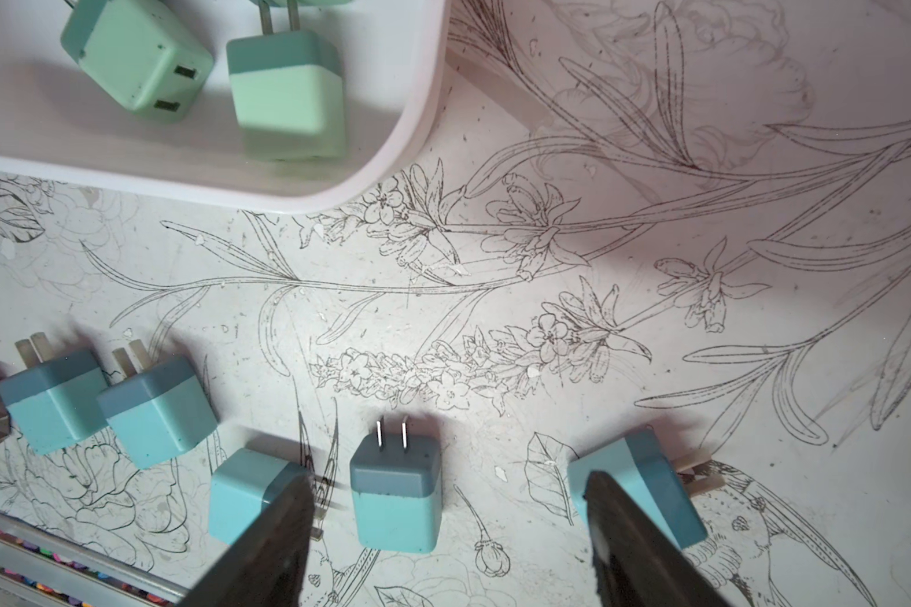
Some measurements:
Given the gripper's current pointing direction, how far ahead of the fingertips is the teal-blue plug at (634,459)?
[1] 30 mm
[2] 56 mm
[2]
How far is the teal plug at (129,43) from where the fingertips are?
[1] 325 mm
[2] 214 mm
[2]
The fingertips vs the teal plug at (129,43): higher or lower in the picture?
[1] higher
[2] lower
[2]
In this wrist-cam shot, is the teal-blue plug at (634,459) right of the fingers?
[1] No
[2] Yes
[2]
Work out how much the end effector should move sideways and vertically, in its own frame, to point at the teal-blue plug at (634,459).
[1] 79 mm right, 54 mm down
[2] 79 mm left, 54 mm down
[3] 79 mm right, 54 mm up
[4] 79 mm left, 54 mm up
[1]
